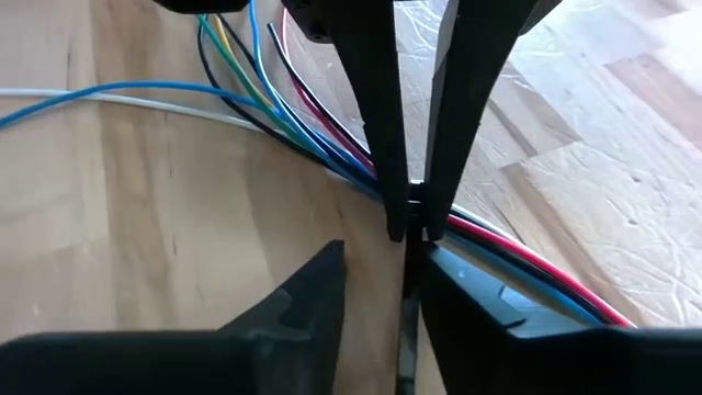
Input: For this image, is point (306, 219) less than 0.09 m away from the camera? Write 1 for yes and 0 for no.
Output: 0
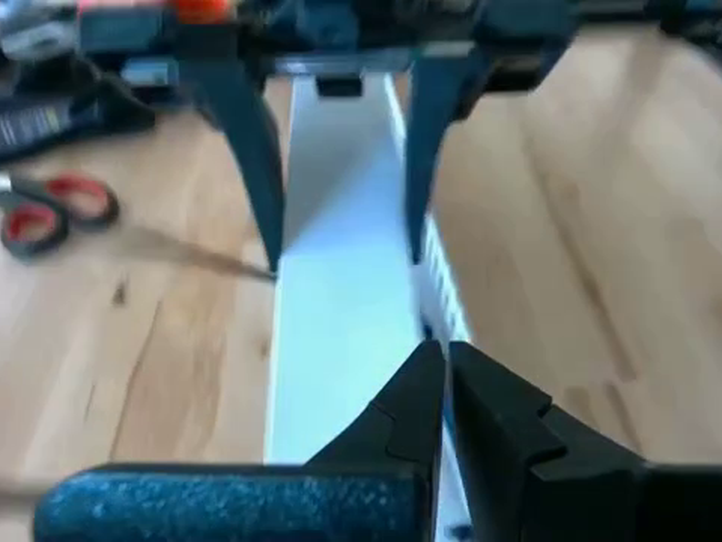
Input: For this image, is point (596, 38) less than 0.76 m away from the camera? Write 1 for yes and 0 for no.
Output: 1
